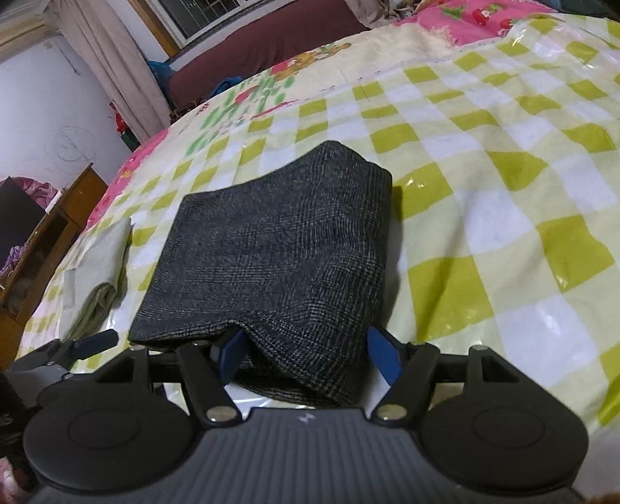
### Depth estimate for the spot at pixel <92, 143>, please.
approx. 1.802 m

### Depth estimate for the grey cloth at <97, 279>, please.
approx. 0.357 m

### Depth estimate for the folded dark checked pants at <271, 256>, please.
approx. 0.221 m

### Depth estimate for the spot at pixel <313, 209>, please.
approx. 0.216 m

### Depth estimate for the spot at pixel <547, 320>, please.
approx. 0.129 m

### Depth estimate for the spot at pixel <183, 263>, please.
approx. 0.263 m

